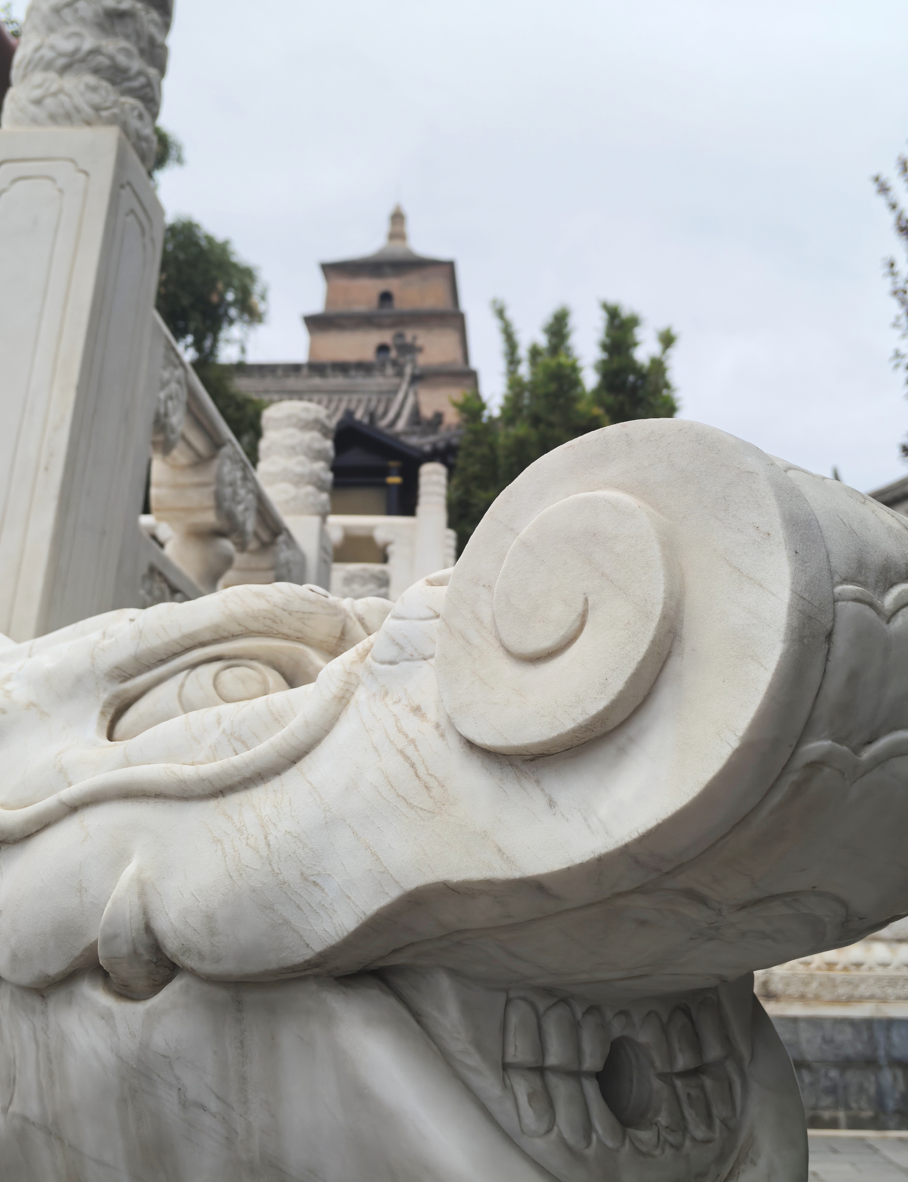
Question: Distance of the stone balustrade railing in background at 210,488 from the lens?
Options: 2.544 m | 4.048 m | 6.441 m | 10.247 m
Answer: 4.048 m

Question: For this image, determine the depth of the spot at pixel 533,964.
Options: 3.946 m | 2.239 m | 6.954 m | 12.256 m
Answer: 2.239 m

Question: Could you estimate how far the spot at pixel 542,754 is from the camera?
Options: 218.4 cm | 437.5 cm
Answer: 218.4 cm

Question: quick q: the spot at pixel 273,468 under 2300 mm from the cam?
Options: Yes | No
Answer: No

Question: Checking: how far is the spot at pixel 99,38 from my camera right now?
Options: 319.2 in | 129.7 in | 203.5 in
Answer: 129.7 in

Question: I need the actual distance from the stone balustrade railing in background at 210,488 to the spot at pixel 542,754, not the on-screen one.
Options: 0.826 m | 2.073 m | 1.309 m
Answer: 2.073 m

